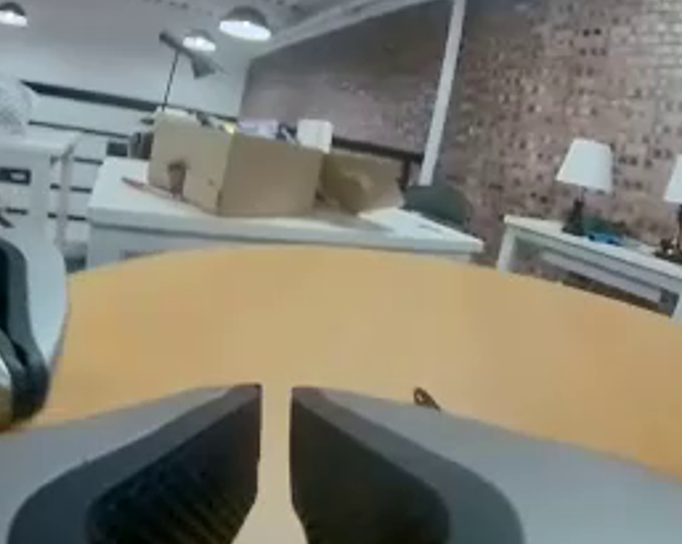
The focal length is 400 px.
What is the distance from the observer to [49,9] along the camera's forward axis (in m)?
3.283

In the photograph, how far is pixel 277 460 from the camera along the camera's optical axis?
19.5cm

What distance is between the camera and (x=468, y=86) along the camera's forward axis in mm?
2623

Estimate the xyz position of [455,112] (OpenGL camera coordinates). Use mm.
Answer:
(864, 1130, -2748)

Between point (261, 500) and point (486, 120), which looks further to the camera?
point (486, 120)

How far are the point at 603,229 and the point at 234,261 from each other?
5.011 ft

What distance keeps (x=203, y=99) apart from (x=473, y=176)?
3476mm

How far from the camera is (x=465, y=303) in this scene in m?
0.503

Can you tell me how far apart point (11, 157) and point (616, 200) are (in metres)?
2.538

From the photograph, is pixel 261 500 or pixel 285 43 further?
pixel 285 43

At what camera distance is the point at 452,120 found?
2.777 meters

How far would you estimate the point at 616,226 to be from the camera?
1492 mm

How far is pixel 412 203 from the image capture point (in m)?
2.401

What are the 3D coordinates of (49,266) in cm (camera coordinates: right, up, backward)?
(-11.8, -0.3, -13.9)

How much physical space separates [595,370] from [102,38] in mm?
5382

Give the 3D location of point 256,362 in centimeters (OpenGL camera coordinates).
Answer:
(-5.7, -6.3, -27.5)

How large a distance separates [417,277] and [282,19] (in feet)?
15.817

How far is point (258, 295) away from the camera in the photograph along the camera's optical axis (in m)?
0.386

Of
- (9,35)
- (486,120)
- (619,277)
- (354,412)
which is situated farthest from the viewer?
(9,35)

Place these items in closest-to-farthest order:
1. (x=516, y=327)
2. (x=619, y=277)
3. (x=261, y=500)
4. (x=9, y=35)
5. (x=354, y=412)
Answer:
1. (x=354, y=412)
2. (x=261, y=500)
3. (x=516, y=327)
4. (x=619, y=277)
5. (x=9, y=35)

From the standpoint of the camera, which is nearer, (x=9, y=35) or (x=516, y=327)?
(x=516, y=327)

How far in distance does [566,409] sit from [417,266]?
0.351m

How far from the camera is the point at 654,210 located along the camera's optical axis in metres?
1.735
